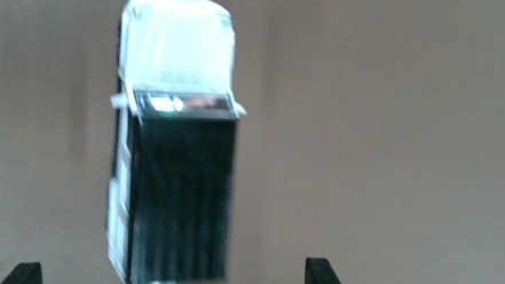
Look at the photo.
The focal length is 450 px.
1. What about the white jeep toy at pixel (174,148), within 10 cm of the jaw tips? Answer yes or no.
Yes.
